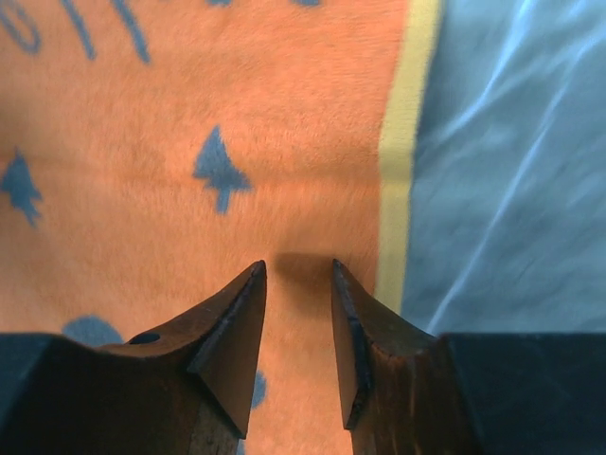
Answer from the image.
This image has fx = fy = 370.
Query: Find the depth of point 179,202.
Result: 167mm
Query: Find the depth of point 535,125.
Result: 120mm
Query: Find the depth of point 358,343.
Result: 76mm
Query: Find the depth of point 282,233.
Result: 155mm
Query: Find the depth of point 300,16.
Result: 132mm
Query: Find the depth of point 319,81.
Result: 136mm
